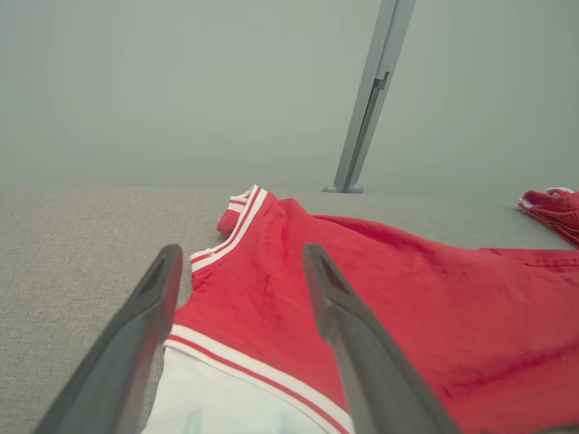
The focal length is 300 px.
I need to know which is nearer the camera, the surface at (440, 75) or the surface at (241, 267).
the surface at (241, 267)
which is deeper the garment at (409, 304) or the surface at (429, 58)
the surface at (429, 58)
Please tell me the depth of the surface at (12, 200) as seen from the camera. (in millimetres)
332 mm
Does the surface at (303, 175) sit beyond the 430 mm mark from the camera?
yes
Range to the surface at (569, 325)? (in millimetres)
246 mm
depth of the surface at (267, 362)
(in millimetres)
198 mm
